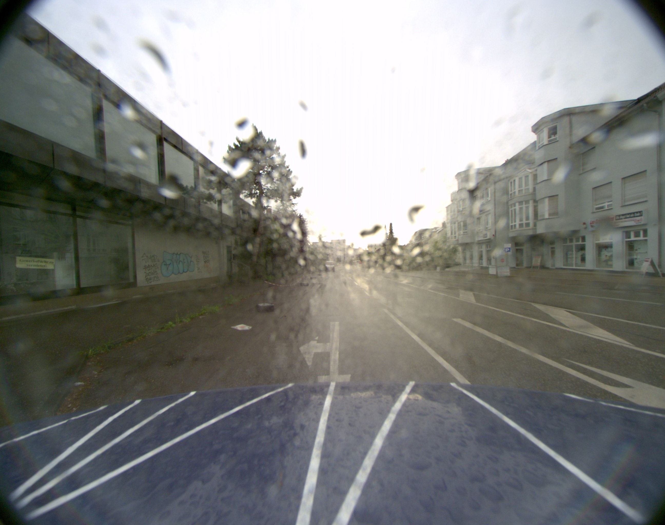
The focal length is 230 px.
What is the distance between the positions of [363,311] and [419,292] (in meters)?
5.09

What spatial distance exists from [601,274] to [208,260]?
25851mm

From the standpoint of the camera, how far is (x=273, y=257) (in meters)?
24.3

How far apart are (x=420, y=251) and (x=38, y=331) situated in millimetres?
49356

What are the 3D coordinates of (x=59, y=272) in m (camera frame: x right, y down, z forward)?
(-8.37, 0.23, 7.13)

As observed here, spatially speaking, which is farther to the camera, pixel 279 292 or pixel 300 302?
pixel 279 292

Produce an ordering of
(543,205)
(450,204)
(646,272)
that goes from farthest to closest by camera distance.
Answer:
(450,204) → (543,205) → (646,272)

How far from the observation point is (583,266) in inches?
695

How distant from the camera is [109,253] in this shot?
34.1 ft

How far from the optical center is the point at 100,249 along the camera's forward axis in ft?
32.8

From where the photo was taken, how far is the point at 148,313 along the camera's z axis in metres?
7.39

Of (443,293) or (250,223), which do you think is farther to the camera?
(250,223)

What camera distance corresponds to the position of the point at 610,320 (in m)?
5.77

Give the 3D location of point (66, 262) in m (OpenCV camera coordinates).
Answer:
(-8.38, -0.08, 7.32)

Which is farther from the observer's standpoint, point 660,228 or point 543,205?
point 543,205

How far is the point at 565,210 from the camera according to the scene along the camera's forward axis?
1747 centimetres

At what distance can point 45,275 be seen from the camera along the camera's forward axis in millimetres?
6972

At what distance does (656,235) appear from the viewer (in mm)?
12578

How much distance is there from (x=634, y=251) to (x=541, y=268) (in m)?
8.49

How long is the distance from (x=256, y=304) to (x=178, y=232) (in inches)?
261

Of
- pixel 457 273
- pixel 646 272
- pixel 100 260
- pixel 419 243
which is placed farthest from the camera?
pixel 419 243

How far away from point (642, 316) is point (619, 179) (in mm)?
14508

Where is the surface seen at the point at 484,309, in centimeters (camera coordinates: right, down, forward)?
(493, 144, 764)
